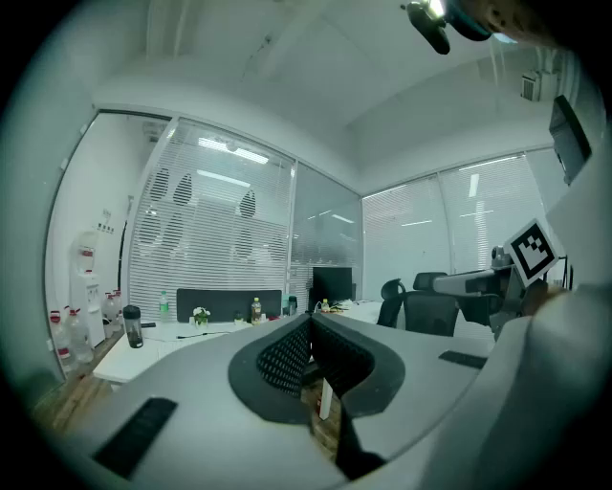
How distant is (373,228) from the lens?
1971mm

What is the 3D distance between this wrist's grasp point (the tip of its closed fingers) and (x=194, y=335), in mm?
984

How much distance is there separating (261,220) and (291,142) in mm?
995

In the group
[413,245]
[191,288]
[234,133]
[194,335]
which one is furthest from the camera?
[413,245]

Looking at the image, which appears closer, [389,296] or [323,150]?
[389,296]

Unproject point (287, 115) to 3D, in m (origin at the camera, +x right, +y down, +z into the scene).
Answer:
(-0.240, -1.591, 1.418)

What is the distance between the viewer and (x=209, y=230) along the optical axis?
3.146 ft

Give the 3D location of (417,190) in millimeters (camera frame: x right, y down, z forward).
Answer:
(1393, -678, 1502)

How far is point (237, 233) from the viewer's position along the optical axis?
3.563 ft

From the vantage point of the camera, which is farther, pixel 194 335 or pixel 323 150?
pixel 323 150

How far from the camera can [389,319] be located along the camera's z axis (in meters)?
1.102

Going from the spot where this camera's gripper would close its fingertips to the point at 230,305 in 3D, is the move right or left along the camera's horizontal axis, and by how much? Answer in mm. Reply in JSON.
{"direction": "left", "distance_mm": 558}

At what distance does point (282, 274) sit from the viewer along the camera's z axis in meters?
1.283

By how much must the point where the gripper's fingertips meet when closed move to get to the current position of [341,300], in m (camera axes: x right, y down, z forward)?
(0.371, 0.560, 1.376)

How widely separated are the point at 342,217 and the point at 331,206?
236 mm

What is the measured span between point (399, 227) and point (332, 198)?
942 millimetres

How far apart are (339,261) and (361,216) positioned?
872 millimetres

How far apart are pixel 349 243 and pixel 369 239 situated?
0.370 metres

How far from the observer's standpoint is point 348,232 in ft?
6.214

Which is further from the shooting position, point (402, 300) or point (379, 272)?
point (379, 272)

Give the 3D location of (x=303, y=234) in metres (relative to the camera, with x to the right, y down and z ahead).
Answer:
(-0.033, -0.097, 1.449)

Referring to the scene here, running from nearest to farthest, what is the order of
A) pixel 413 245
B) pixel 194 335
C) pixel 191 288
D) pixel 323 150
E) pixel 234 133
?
pixel 194 335, pixel 191 288, pixel 234 133, pixel 413 245, pixel 323 150

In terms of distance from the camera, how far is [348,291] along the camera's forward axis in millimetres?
1573

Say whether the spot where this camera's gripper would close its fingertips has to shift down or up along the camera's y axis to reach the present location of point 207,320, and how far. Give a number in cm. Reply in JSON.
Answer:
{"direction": "down", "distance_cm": 42.7}

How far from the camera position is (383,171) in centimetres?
186.9

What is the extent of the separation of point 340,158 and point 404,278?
189.6cm

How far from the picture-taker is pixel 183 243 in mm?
836
